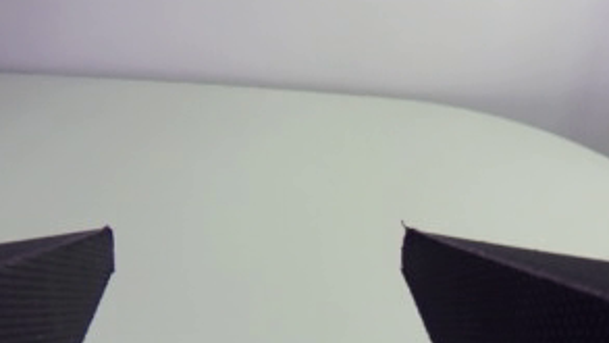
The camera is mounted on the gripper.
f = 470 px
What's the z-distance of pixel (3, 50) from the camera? 76.7 cm.
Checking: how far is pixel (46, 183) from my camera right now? About 50.3 cm from the camera.
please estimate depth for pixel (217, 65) It's 77.5 cm away.
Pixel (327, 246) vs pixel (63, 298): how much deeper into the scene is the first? By about 37.8 cm.
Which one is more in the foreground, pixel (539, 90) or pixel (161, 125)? Pixel (161, 125) sits closer.
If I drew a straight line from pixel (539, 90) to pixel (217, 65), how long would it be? The distance is about 57.4 cm.
